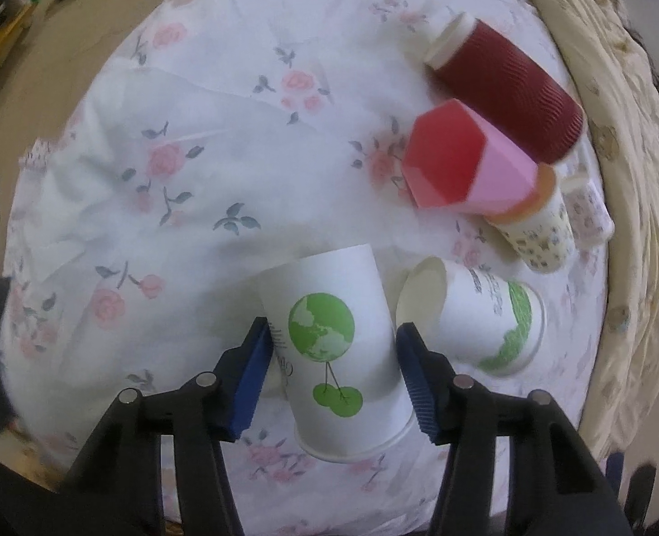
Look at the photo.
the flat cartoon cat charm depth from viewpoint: no flat cartoon cat charm in this image
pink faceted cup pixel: <468, 160>
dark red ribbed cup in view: yep
